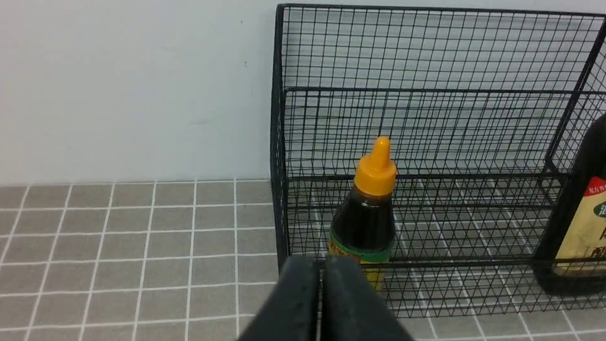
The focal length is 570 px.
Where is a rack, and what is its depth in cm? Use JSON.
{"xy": [485, 85], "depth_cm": 66.4}
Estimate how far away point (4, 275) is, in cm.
58.8
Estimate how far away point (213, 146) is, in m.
0.69
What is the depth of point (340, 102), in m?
0.65
